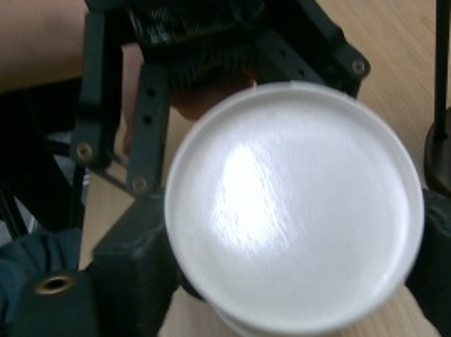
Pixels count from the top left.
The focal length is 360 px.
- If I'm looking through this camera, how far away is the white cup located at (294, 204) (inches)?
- about 3.2in
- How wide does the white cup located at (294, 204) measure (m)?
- about 0.056m
